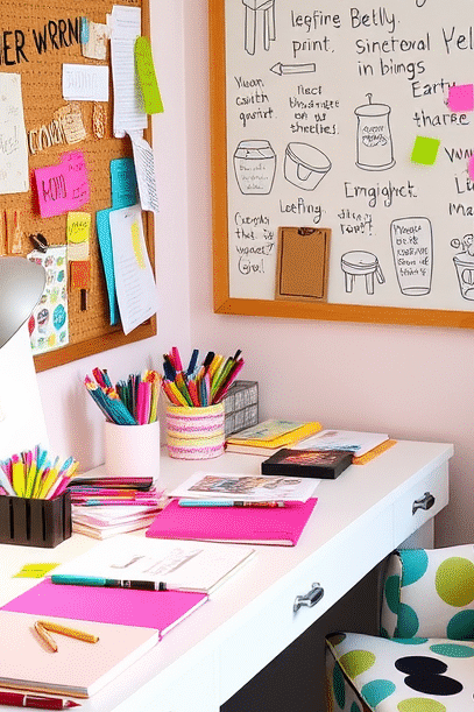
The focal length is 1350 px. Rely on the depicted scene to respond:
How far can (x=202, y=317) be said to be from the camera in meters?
3.03

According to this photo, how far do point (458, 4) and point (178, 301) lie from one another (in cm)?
89

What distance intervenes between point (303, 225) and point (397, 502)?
69cm

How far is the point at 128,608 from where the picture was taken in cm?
186

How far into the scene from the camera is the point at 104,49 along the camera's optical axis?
2.60 m

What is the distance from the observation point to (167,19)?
2.85 m

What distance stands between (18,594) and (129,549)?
23cm

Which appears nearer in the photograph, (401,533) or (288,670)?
(401,533)

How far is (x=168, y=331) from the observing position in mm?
2959

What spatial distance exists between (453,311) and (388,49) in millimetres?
550

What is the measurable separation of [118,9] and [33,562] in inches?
45.2

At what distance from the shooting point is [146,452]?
8.20 ft

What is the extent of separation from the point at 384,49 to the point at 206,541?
1.12 metres

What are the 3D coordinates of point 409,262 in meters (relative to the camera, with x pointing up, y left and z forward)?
(0.19, -0.36, 2.77)

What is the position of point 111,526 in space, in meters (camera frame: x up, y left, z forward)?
(-0.28, 0.20, 2.22)

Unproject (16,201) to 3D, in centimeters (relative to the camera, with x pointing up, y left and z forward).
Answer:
(27, 39, 236)

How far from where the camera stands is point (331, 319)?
288cm

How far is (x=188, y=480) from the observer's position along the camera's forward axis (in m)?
2.51

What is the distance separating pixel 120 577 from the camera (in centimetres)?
195
